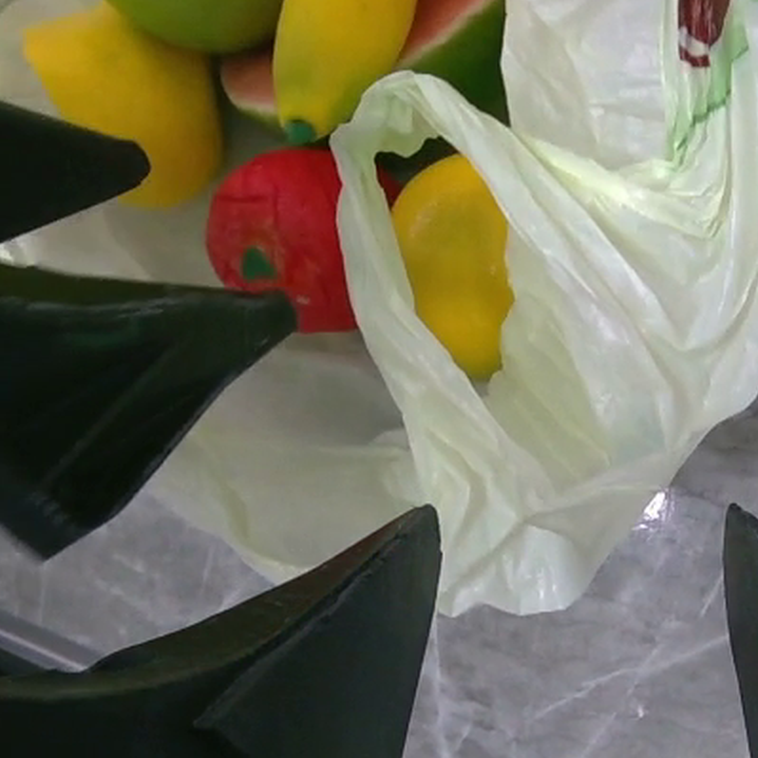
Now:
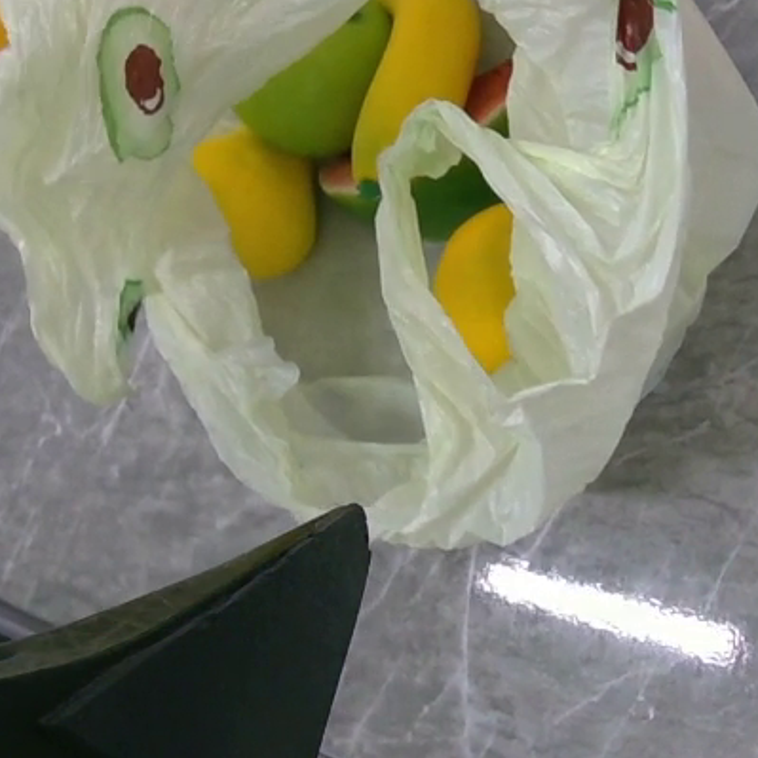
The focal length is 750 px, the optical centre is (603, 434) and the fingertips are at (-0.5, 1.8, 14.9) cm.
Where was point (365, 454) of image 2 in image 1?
[305, 459]
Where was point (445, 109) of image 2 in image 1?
[429, 85]
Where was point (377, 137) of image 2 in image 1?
[309, 63]
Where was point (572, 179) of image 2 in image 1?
[622, 218]
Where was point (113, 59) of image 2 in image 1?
out of view
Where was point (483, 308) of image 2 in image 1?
[459, 294]
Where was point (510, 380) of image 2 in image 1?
[517, 418]
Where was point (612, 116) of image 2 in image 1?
[671, 128]
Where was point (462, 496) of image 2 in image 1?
[475, 563]
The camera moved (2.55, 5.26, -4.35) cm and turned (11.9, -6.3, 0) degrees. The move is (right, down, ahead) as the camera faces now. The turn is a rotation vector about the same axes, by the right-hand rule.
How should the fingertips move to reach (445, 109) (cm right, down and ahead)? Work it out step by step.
Same point in image 1: (429, 85)
Lens distortion: small
Without the rotation = (429, 85) rotated by (-11.9, 6.3, 0) degrees = (523, 265)
Shift in y = 265 − 109 = 156 px
Pixels from centre = 265 − 434 = -169 px
Depth = (focal length × move down − pixels from centre × move ahead) / shift = (750 × 5.26 − (-169) × (-4.35)) / 156 = (3945 − 735.15) / 156 = 3209.85 / 156 = 20.6 cm
Right of the camera = (x − centre x) × depth / focal length = (445 − 603) × 20.6 / 750 = -4.3 cm
Down from the camera = (y − centre y) × depth / focal length = (109 − 434) × 20.6 / 750 = -8.9 cm
Offset = (right, down, depth) − fingertips = (-4.3, -8.9, 20.6) − (-0.5, 1.8, 14.9) = (-3.8, -10.7, 5.7) cm
Is that point where the fingertips would close? no
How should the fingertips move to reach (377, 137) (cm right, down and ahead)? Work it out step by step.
Same point in image 1: (309, 63)
Lens distortion: small
Without the rotation = (309, 63) rotated by (-11.9, 6.3, 0) degrees = (418, 250)
Shift in y = 250 − 137 = 113 px
Pixels from centre = 250 − 434 = -184 px
Depth = (focal length × move down − pixels from centre × move ahead) / shift = (750 × 5.26 − (-184) × (-4.35)) / 113 = (3945 − 800.4) / 113 = 3144.6 / 113 = 27.8 cm
Right of the camera ≈ -8.5 cm
Down from the camera ≈ -11.1 cm
Offset = (right, down, depth) − fingertips = (-8.5, -11.1, 27.8) − (-0.5, 1.8, 14.9) = (-8.0, -12.9, 12.9) cm
Is that point where the fingertips would close? no
